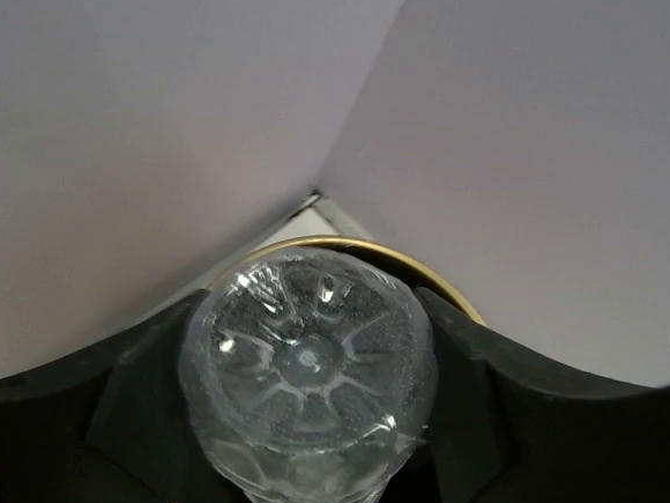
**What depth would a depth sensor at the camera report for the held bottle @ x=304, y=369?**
0.126m

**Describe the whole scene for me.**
A clear bottle is between two dark gripper fingers, with its ribbed base facing the camera. Behind it is the curved gold-coloured rim of something round and dark inside. Plain greyish walls meet in a corner at the back.

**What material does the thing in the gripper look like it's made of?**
It looks like clear, thin plastic.

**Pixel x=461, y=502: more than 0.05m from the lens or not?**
yep

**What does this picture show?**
A wrist-camera view of a transparent bottle, base towards the camera, between black gripper fingers over a gold-rimmed round opening in a corner.

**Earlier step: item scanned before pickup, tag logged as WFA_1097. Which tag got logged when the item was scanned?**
WFA_1097

